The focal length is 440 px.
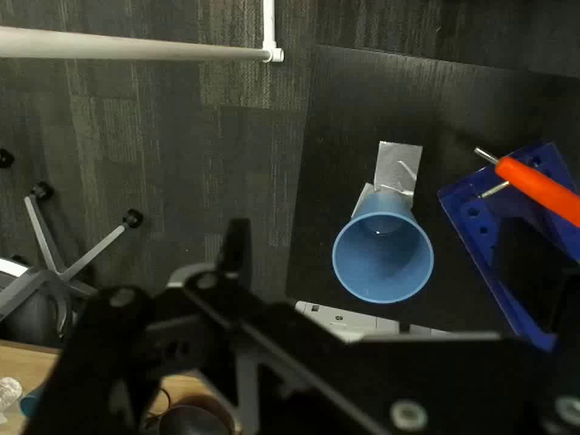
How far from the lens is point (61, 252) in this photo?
67.45 inches

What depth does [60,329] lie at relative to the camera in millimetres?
1283

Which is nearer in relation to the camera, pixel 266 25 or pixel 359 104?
pixel 359 104

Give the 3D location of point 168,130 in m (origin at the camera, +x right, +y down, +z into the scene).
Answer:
(-0.392, -0.282, 1.442)

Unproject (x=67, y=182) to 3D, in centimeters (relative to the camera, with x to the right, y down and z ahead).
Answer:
(-79.1, -12.7, 160.1)

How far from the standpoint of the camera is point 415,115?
45.7 centimetres

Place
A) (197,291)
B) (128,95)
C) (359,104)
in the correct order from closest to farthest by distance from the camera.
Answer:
(197,291) < (359,104) < (128,95)

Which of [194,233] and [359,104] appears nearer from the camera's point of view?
[359,104]

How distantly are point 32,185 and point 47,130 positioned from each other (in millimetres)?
229

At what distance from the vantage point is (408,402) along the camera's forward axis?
0.235 ft

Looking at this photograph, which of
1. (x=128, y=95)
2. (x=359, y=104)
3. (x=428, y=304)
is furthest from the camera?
(x=128, y=95)

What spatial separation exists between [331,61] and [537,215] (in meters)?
0.265

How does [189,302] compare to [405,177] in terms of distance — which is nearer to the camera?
[189,302]

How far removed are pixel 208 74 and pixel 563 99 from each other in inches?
43.38

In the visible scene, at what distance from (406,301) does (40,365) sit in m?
0.914

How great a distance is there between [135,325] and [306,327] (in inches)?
1.56

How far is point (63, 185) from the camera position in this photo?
1610mm

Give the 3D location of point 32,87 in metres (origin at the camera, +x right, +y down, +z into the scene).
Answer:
(-0.860, -0.436, 1.501)

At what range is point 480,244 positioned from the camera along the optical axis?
0.438 metres

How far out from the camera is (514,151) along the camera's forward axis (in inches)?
17.61

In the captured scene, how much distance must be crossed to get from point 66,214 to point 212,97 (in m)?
0.738

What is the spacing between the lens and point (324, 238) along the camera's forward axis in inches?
20.77

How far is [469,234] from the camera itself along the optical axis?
18.14 inches
